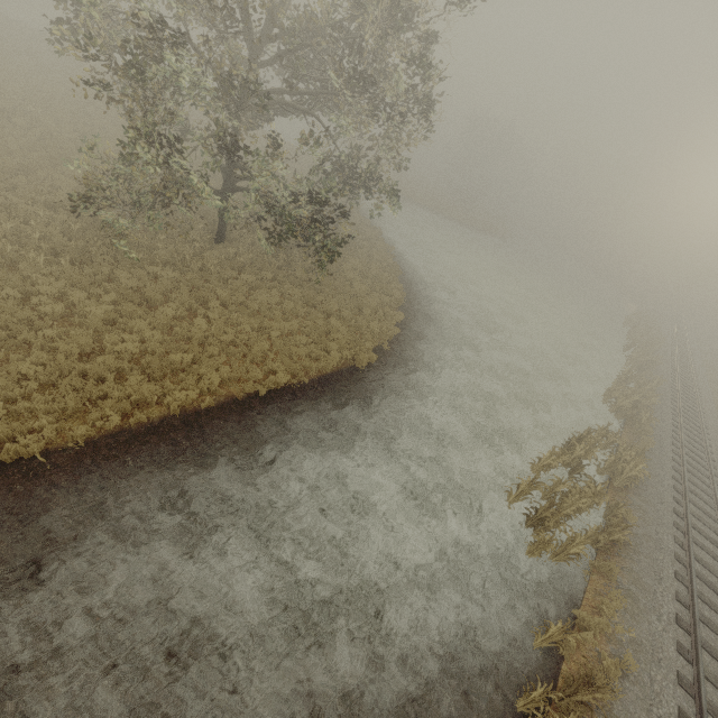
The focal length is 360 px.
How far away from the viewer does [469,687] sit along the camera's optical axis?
805 cm

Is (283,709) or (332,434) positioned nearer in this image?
(283,709)

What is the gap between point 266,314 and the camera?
15.0 m

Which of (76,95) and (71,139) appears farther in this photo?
(76,95)

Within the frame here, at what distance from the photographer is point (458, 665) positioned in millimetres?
8289

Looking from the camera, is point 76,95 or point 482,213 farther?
point 482,213

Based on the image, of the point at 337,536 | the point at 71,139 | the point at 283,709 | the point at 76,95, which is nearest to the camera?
the point at 283,709

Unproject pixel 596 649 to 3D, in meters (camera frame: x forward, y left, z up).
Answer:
(9.55, -6.32, -7.72)

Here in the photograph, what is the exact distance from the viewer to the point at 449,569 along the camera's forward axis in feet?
33.0

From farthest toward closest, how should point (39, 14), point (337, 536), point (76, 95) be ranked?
1. point (39, 14)
2. point (76, 95)
3. point (337, 536)

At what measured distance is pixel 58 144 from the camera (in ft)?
61.5

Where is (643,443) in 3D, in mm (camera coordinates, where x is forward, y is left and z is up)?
(18547, -14693, -4376)

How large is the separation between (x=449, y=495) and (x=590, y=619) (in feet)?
15.7

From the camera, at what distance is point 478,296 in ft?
95.3

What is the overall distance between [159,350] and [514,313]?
1051 inches

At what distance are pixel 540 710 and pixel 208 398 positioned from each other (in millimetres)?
10641

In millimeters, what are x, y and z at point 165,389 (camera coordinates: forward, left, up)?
(10195, 5496, -876)

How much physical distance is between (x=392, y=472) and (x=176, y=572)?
6581 mm

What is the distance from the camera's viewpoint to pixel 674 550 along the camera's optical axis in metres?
13.3

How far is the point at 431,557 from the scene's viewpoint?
10148 mm

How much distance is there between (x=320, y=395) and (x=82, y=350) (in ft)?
23.8
